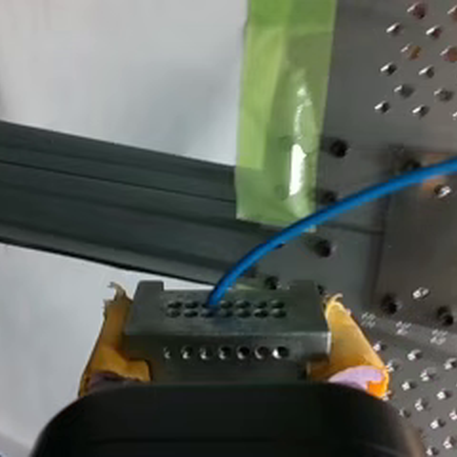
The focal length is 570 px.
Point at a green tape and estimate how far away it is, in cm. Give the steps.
Position in the image: (280, 115)
Endpoints: (239, 107), (322, 115)
Apparent size = √((322 − 239)² + (115 − 107)²) = 83 px
Actual size ≈ 4.9 cm
Depth = focal length × actual size / apparent size = 570 × 4.9 / 83 = 33.7 cm
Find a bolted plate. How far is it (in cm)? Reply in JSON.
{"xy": [438, 248], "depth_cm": 31.6}
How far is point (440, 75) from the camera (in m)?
0.299
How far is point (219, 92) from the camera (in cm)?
34.3
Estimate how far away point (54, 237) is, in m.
0.423
